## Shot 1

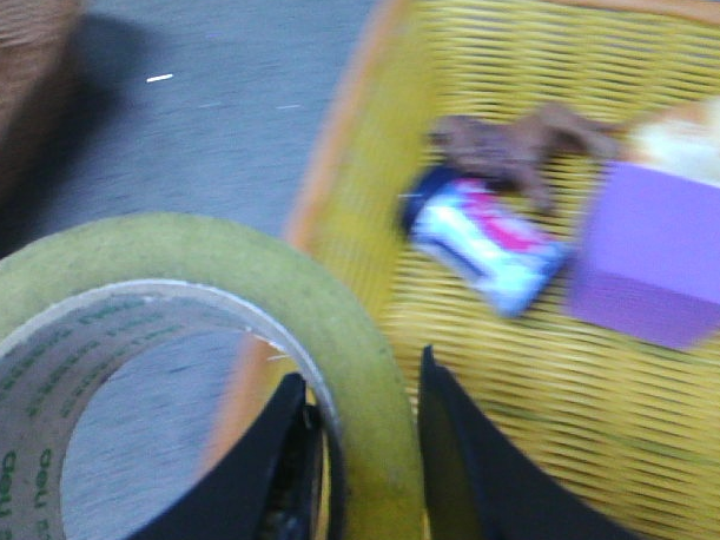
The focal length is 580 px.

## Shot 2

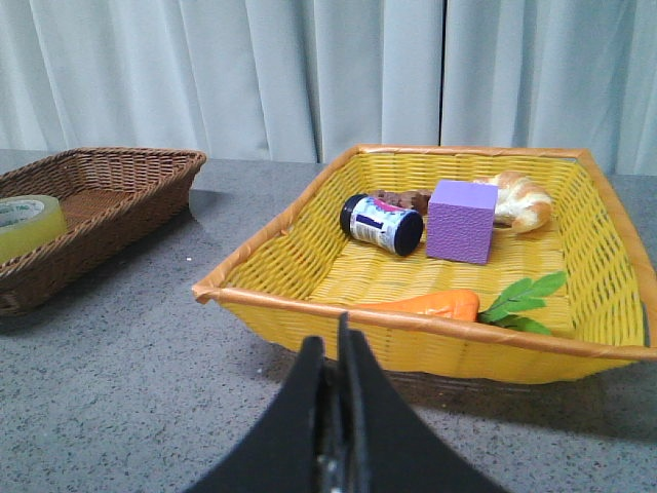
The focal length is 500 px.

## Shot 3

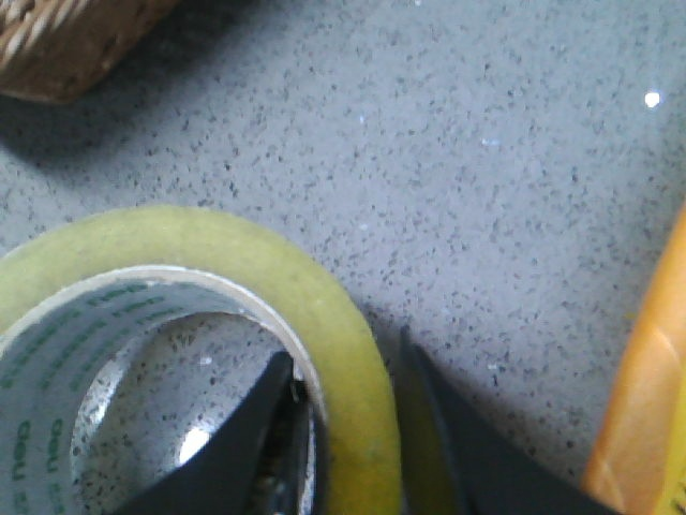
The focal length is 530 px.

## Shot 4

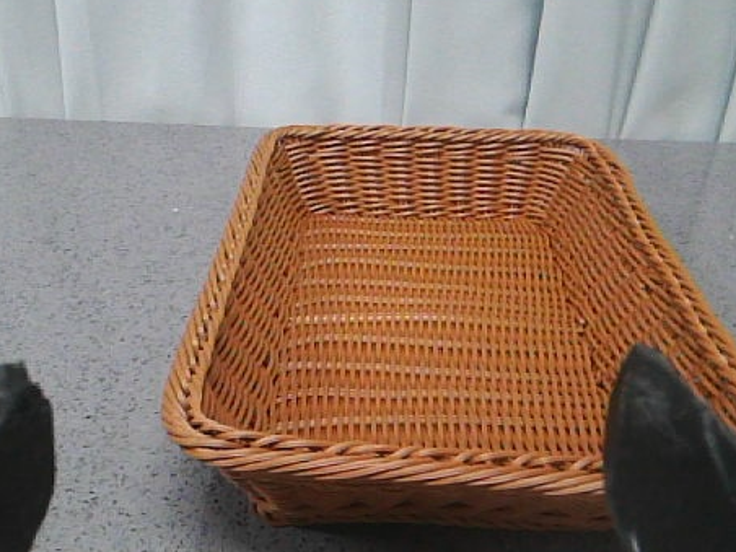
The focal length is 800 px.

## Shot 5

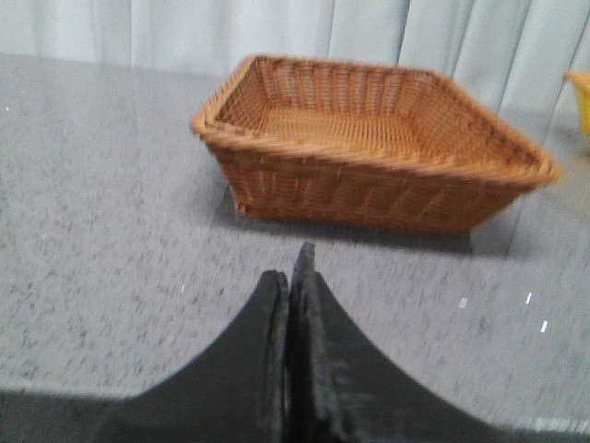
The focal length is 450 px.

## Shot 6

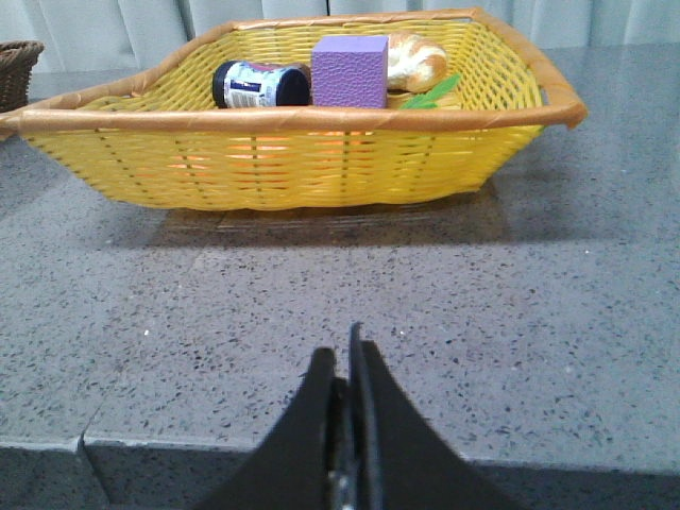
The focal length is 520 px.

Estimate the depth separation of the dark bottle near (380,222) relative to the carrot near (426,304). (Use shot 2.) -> Close to 0.133 m.
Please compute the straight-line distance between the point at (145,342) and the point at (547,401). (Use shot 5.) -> It comes to 0.182 m.
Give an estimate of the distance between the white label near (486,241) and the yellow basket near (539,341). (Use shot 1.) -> About 0.067 m apart.
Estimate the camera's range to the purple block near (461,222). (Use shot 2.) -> Its depth is about 0.475 m.
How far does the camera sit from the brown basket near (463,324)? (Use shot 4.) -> I'd say 0.464 m.
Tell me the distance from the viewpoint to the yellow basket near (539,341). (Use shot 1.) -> The depth is 0.307 m.
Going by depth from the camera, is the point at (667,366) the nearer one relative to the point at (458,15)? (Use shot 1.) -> Yes.
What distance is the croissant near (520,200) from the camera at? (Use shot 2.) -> About 0.524 m from the camera.
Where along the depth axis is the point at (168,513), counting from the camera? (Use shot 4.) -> It's about 0.349 m away.
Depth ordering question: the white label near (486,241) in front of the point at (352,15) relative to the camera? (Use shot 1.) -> Yes.
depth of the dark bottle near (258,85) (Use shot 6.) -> Maybe 0.441 m.
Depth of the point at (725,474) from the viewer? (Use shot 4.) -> Somewhere near 0.080 m.
